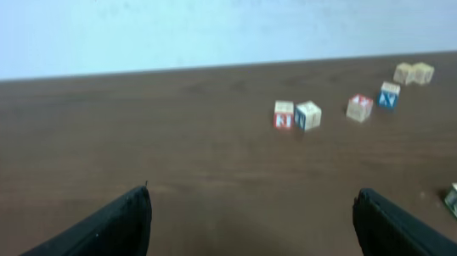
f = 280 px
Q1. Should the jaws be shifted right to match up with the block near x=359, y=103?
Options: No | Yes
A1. Yes

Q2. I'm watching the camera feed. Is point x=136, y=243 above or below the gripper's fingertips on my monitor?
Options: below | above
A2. below

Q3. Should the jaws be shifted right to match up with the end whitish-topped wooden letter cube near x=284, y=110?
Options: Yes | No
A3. Yes

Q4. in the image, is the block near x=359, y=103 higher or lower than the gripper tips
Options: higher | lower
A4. higher

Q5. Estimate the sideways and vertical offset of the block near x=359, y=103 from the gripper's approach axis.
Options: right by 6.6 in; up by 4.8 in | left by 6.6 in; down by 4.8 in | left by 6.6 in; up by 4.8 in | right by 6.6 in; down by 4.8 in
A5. right by 6.6 in; down by 4.8 in

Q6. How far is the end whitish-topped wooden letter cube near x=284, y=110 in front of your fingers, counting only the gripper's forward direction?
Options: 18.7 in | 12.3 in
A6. 12.3 in

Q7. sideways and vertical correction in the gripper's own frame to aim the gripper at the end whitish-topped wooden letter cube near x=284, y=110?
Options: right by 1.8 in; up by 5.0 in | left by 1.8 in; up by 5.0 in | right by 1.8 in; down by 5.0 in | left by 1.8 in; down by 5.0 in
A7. right by 1.8 in; down by 5.0 in

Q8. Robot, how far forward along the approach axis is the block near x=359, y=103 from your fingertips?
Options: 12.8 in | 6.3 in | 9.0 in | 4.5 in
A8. 12.8 in

